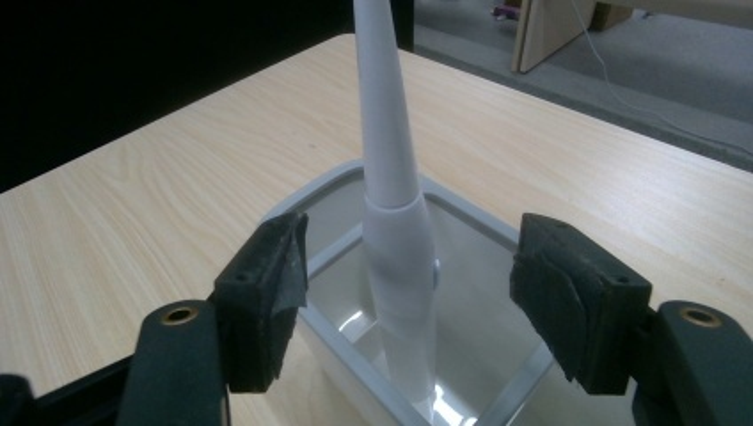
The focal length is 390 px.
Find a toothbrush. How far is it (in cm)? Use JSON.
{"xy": [398, 242], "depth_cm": 11.5}
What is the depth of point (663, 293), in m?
0.240
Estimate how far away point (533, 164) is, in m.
0.332
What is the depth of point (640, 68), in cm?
145.8
